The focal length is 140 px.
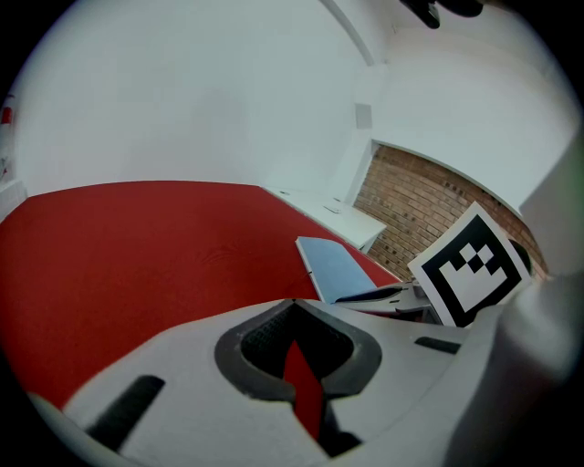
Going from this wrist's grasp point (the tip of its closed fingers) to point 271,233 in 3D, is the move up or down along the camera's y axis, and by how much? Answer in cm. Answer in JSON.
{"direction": "up", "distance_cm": 5.2}

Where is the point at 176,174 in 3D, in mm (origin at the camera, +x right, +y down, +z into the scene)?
(-469, -238, 443)

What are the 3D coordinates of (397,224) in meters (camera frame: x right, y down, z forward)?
(0.985, -0.072, 1.094)

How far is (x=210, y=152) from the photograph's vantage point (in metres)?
0.491

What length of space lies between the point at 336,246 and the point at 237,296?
27.7 cm

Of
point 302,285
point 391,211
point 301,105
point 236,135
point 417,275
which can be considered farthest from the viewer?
point 391,211

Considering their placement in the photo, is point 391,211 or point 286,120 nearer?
point 286,120

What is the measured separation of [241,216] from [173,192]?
10.06 inches

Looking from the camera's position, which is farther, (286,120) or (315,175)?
(315,175)

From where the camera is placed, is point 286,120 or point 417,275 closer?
point 417,275

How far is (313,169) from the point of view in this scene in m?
0.951

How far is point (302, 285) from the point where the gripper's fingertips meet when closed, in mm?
120

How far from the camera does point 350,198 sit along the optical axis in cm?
129.7

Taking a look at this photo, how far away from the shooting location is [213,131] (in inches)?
17.69

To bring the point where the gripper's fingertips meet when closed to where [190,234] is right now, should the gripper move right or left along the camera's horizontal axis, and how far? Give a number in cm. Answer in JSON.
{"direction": "left", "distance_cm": 20.5}

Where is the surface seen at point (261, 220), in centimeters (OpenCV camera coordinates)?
(-8.5, -3.5, 38.6)

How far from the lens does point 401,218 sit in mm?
1066

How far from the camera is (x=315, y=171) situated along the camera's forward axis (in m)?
0.973

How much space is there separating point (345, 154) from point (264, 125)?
844 mm

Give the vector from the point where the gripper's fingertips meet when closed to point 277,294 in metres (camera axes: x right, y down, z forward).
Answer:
(-0.028, 0.038, 0.083)

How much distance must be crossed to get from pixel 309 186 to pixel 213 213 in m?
0.833

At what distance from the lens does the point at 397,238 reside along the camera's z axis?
110.4 centimetres

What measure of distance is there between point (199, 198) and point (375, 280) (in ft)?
1.791

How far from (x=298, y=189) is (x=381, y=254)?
3.405 ft

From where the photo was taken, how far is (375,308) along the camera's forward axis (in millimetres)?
110

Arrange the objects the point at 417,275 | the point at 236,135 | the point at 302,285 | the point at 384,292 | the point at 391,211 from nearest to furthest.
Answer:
the point at 417,275 < the point at 384,292 < the point at 302,285 < the point at 236,135 < the point at 391,211

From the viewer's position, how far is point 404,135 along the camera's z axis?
810mm
